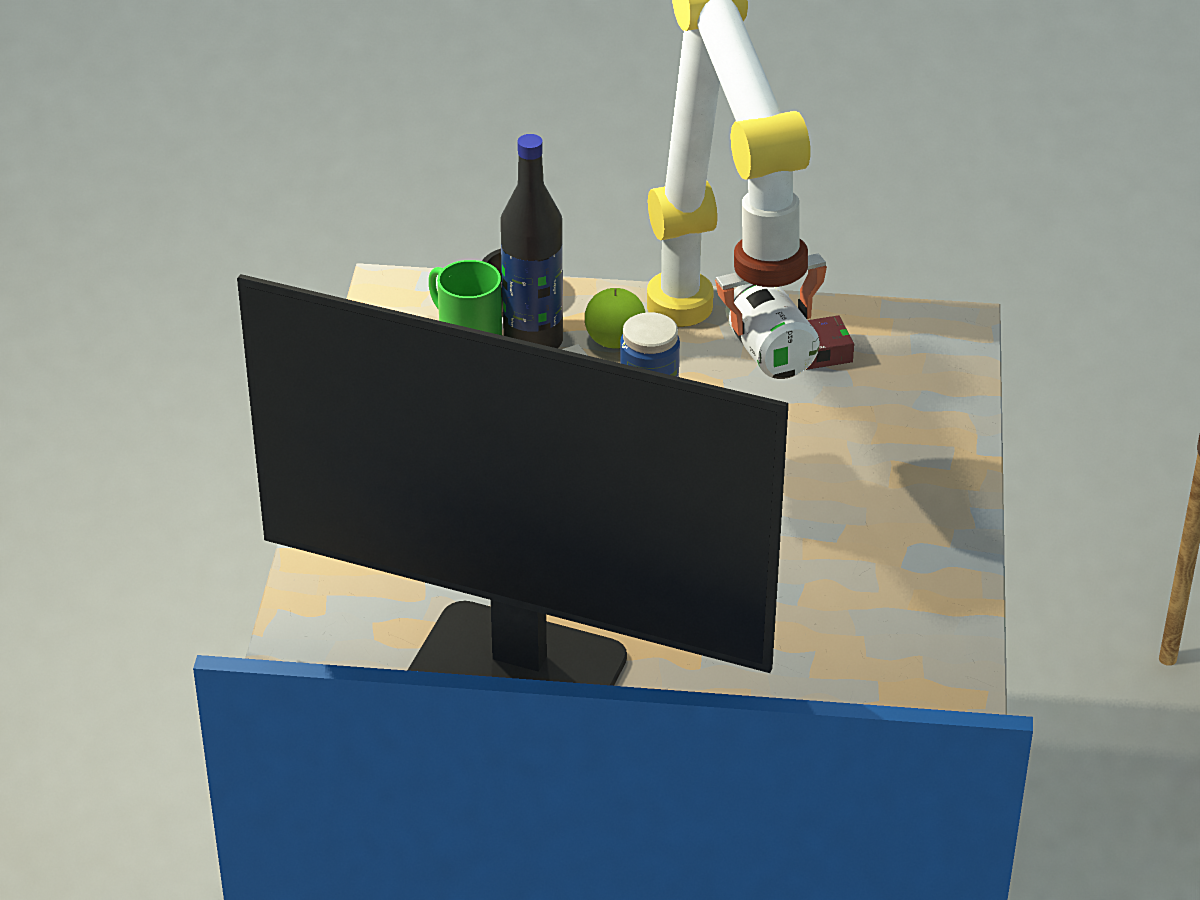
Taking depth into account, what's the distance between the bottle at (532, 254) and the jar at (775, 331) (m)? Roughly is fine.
0.4
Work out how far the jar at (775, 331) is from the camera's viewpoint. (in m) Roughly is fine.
3.1
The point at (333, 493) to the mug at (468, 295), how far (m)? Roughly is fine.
0.6
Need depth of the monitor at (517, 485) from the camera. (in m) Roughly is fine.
2.8
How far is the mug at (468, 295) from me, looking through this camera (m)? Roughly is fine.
3.5
